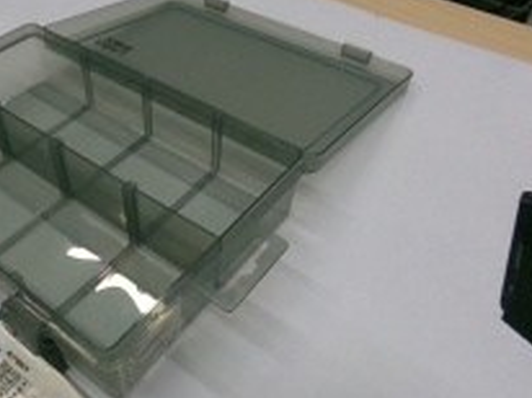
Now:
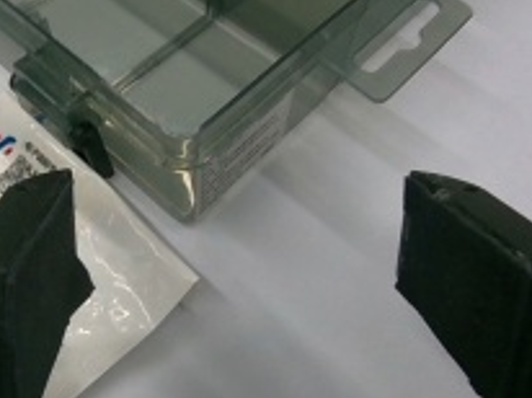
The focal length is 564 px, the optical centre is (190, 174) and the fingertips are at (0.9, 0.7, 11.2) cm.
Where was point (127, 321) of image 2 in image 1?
out of view
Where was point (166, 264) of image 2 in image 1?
out of view
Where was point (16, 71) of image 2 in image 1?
[2, 307]
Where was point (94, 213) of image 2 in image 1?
out of view
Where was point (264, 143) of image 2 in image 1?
[167, 338]
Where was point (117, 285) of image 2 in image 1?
out of view
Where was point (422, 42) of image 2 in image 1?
[256, 268]
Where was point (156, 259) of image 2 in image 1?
out of view
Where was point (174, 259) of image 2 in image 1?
out of view
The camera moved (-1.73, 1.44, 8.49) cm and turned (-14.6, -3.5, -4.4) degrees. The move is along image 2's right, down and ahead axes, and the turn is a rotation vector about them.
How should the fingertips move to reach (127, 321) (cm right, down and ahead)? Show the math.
In image 1: out of view, so can't triangulate
Estimated depth ~ 12.7 cm
Right of the camera = (x - centre x) * depth / focal length = (127 - 190) * 12.7 / 564 = -1.4 cm
Down from the camera = (y - centre y) * depth / focal length = (321 - 174) * 12.7 / 564 = 3.3 cm
Offset = (right, down, depth) - fingertips = (-1.4, 3.3, 12.7) - (0.9, 0.7, 11.2) = (-2.3, 2.6, 1.5) cm
Between the fingers? no
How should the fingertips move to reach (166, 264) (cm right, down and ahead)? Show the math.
In image 1: out of view, so can't triangulate
Estimated depth ~ 12.9 cm
Right of the camera = (x - centre x) * depth / focal length = (166 - 190) * 12.9 / 564 = -0.5 cm
Down from the camera = (y - centre y) * depth / focal length = (264 - 174) * 12.9 / 564 = 2.1 cm
Offset = (right, down, depth) - fingertips = (-0.5, 2.1, 12.9) - (0.9, 0.7, 11.2) = (-1.4, 1.4, 1.7) cm
Between the fingers? no
